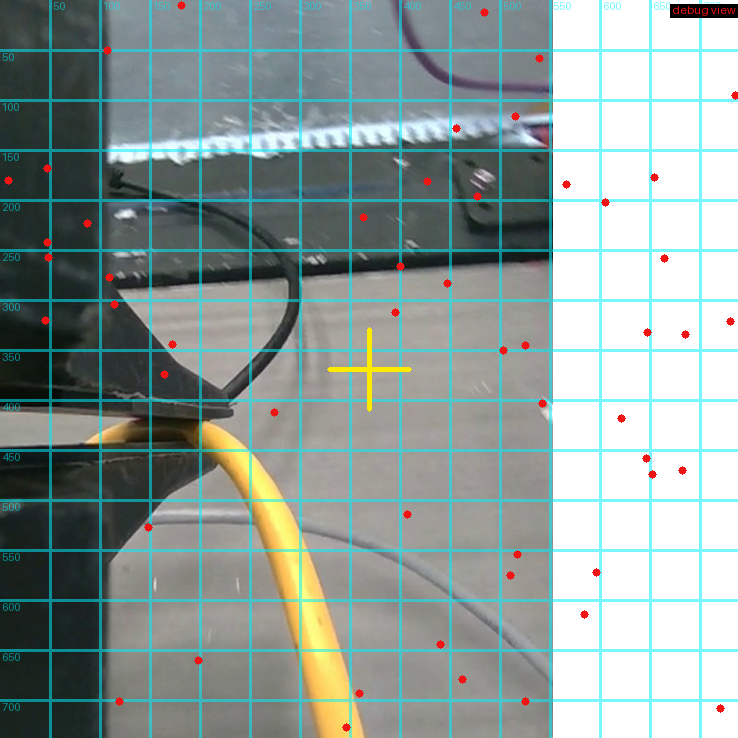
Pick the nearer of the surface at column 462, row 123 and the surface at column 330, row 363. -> surface at column 330, row 363
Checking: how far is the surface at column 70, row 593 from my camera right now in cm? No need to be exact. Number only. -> 3
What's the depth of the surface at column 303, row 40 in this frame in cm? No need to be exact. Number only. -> 51
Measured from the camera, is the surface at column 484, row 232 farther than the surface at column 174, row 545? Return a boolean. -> True
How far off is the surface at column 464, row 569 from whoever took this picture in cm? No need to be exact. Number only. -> 24
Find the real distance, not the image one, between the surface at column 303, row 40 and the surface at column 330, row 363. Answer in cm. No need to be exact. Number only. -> 32
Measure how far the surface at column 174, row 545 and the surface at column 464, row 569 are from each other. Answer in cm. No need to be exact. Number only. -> 12
